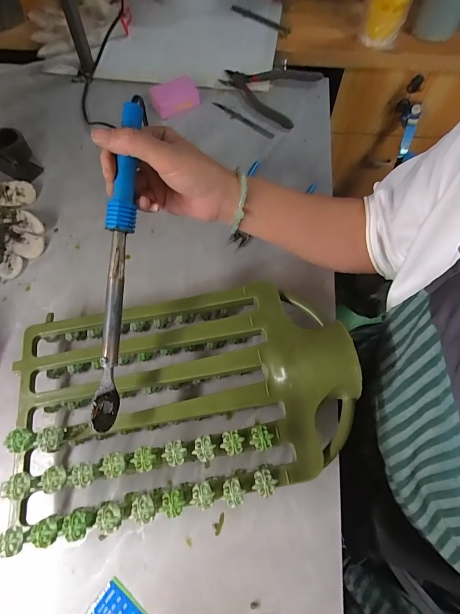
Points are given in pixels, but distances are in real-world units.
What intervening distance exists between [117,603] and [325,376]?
27.3 centimetres

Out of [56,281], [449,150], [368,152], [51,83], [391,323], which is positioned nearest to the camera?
[449,150]

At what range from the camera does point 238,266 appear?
451mm

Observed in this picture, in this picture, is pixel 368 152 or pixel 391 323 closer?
pixel 391 323

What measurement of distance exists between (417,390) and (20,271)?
489 mm

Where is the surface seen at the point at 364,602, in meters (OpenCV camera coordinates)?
(0.167, 0.367, 0.428)

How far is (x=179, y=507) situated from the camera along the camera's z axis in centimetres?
27.1

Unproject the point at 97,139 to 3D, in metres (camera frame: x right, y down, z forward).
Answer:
(-0.109, -0.138, 0.276)

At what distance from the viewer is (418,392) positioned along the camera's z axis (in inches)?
12.31

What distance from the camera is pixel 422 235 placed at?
0.309m

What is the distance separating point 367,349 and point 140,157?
0.391m

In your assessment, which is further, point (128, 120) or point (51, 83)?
point (51, 83)

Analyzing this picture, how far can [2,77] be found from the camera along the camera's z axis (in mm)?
657

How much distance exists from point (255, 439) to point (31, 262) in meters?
0.383

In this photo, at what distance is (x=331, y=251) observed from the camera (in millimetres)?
387

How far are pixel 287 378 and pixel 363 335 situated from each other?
0.753 feet

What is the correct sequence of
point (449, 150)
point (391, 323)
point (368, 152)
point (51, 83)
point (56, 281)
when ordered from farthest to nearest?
point (368, 152), point (51, 83), point (56, 281), point (391, 323), point (449, 150)

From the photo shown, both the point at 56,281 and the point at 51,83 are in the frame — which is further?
the point at 51,83

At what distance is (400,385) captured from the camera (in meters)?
0.326

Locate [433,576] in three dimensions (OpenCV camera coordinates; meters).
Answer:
(0.202, 0.267, 0.341)

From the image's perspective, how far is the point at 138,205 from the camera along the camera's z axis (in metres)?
0.303

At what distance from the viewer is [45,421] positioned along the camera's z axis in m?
0.372

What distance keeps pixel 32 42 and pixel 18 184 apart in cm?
42.4
